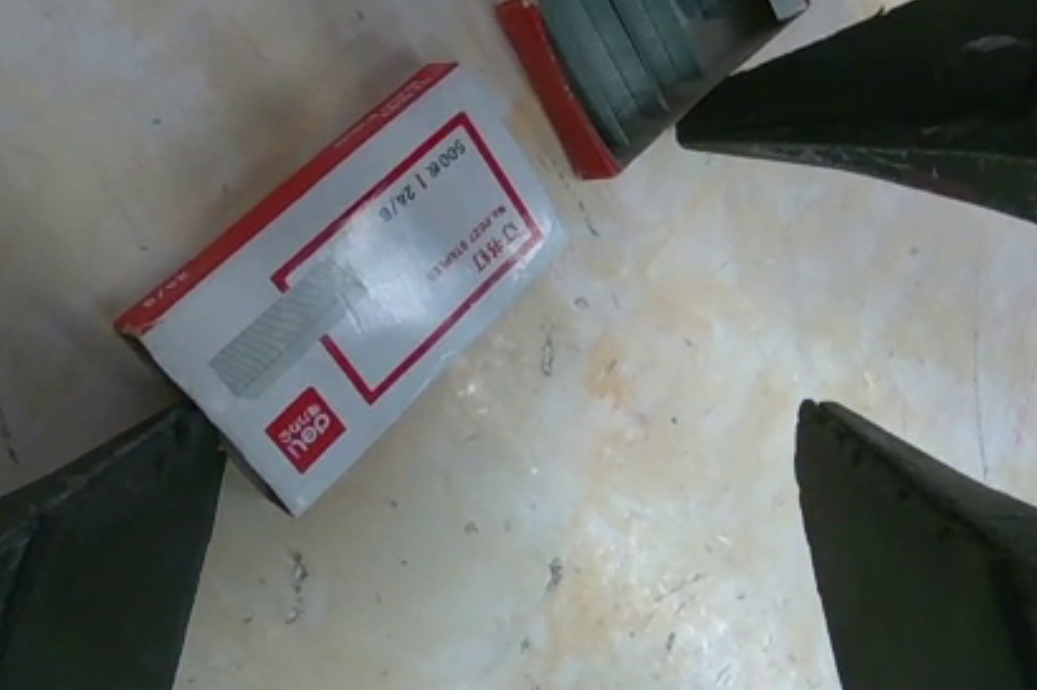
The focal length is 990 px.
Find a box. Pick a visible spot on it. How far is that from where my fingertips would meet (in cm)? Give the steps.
Where the fingertips would meet: pixel (507, 429), depth ≈ 14.9 cm
Box: pixel (312, 324), depth ≈ 15.0 cm
Ahead = object depth - fingertip depth = 15.0 - 14.9 = 0.1 cm
Right of the fingertips ≈ -3.0 cm
Down from the fingertips ≈ -1.6 cm
Total distance = sqrt(ahead^2 + right^2 + down^2) = sqrt(0.1^2 + (-3.0)^2 + (-1.6)^2) = 3.4 cm
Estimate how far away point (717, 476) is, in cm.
21.7
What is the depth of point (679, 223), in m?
0.207
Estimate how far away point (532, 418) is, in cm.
18.9
